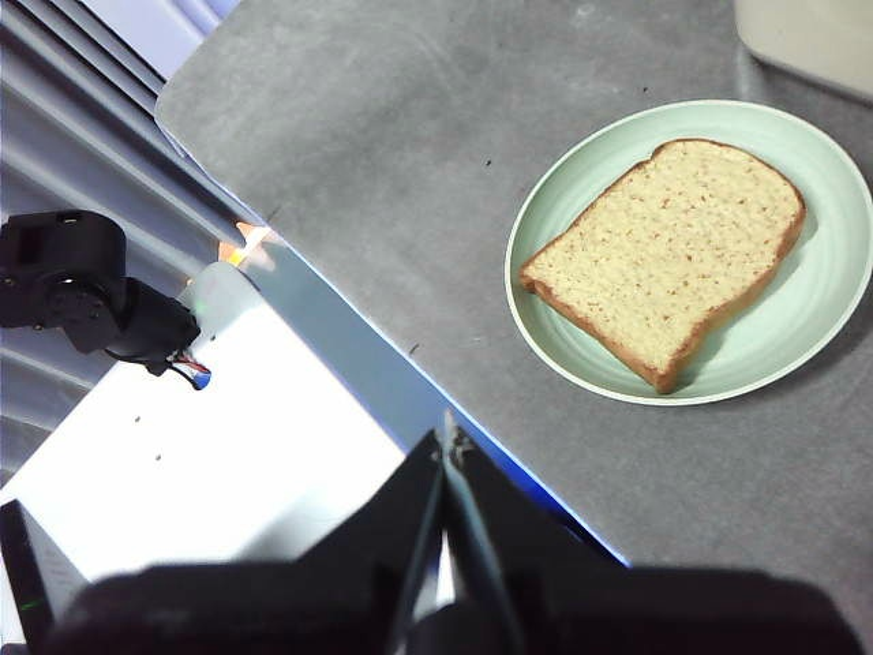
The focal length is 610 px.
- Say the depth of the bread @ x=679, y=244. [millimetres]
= 352
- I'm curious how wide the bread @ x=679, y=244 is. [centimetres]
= 14.1
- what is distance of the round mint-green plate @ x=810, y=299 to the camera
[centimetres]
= 32.3
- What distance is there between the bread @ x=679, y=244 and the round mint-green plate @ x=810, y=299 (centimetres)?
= 7.2
